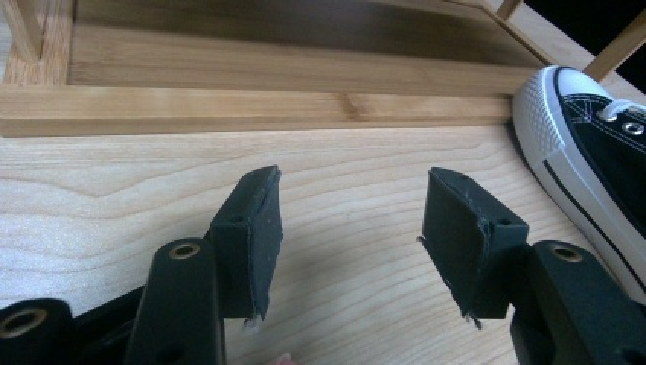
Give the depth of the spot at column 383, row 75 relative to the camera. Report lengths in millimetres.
It's 236 millimetres away.
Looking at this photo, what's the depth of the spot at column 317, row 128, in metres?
Roughly 0.181 metres from the viewpoint.
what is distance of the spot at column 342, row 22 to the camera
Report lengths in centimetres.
That's 27.2 centimetres.
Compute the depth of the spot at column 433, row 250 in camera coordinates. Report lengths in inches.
Maybe 3.8 inches.
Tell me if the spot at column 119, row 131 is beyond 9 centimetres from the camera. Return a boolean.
true
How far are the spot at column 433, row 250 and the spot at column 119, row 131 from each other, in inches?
I get 5.2 inches.
